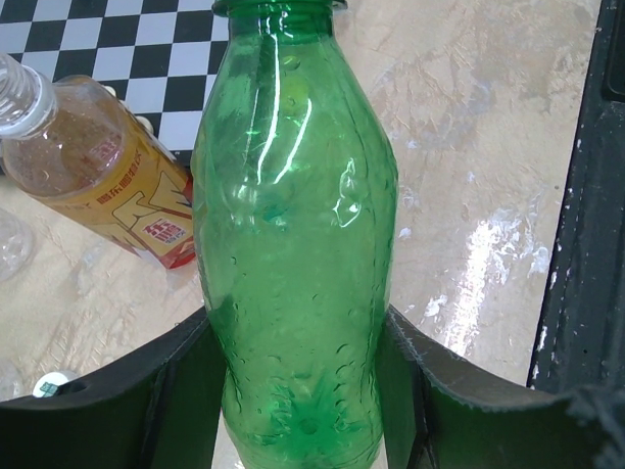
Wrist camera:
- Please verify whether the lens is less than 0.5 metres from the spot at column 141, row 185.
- yes
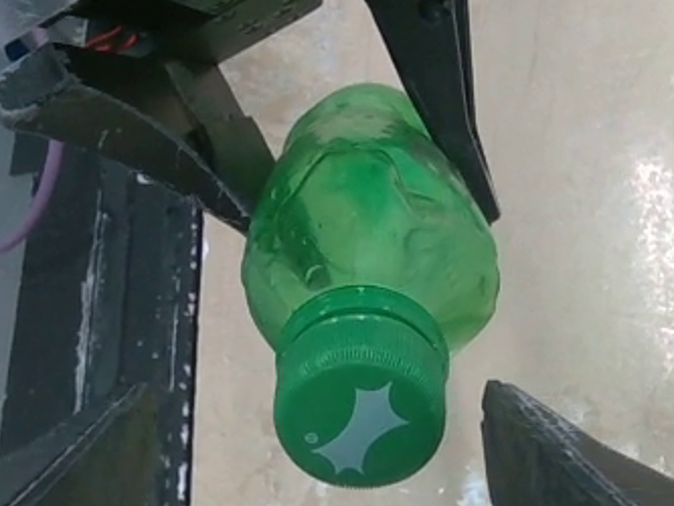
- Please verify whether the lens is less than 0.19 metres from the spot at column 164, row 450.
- no
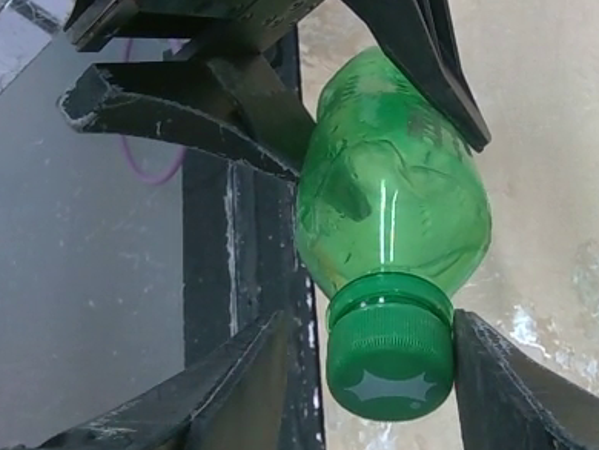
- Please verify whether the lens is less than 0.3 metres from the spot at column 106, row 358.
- no
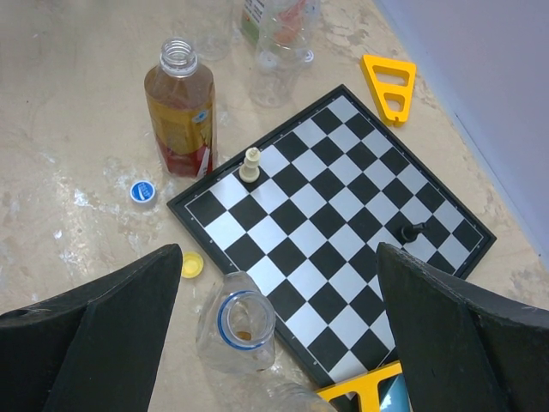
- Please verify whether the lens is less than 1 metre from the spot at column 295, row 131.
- yes
